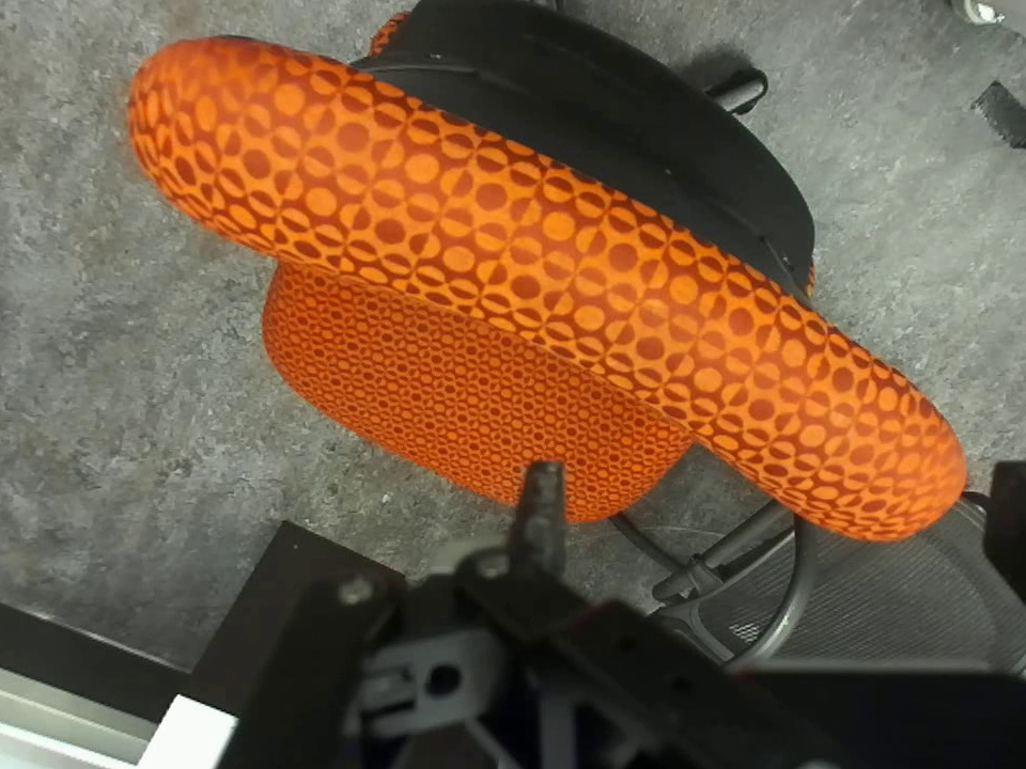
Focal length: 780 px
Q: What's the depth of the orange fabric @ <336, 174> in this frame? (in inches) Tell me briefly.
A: Measured from the camera, the orange fabric @ <336, 174> is 12.6 in away.
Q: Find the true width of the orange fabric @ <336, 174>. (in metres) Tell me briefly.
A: Width-wise, the orange fabric @ <336, 174> comes in at 0.076 m.
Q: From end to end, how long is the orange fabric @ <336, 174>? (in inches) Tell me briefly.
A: Judging from the image, the orange fabric @ <336, 174> is about 17.1 in long.
